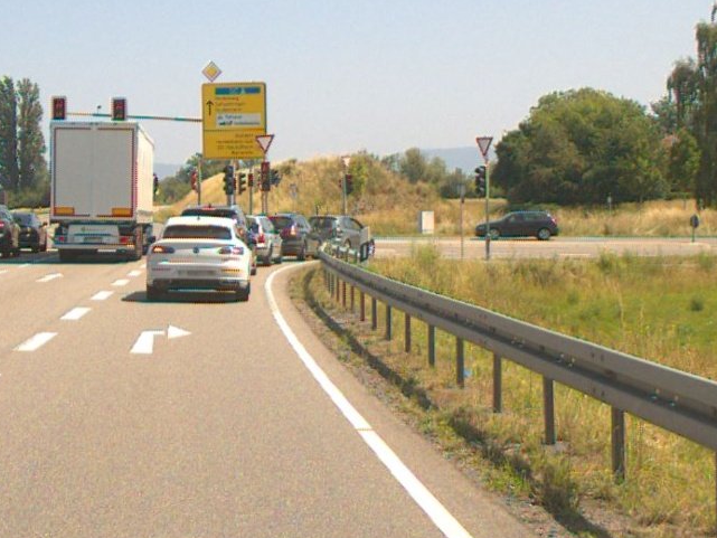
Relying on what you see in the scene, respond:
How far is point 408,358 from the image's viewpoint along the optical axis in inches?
771

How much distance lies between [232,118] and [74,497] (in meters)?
65.1

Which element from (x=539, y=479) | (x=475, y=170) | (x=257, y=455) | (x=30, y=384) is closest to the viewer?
(x=539, y=479)

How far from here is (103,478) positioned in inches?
412

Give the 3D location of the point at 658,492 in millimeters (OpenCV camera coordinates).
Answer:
(1646, 1177, 10232)

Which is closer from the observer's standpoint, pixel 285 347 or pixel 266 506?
pixel 266 506

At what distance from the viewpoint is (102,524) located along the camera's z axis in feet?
29.0

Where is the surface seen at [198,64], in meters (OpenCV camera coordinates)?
(-6.58, -8.03, 73.85)

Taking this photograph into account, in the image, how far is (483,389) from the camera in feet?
52.3

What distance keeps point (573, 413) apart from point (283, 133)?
60.0m

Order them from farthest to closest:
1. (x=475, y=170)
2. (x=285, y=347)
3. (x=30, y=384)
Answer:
(x=475, y=170), (x=285, y=347), (x=30, y=384)

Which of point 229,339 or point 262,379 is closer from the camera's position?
point 262,379

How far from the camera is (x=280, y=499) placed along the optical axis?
32.6ft

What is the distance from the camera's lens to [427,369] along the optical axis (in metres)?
18.1

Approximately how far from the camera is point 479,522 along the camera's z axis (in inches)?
360

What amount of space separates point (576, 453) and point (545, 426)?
136 centimetres

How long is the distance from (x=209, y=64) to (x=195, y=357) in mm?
56025

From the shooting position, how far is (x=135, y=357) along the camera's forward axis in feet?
62.2

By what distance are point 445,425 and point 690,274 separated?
57.9 metres

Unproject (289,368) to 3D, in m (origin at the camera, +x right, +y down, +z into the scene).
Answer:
(-0.70, 0.95, 18.11)

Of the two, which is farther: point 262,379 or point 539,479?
point 262,379

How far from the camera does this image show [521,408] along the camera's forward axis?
14.5 m

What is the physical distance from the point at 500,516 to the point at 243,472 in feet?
6.39
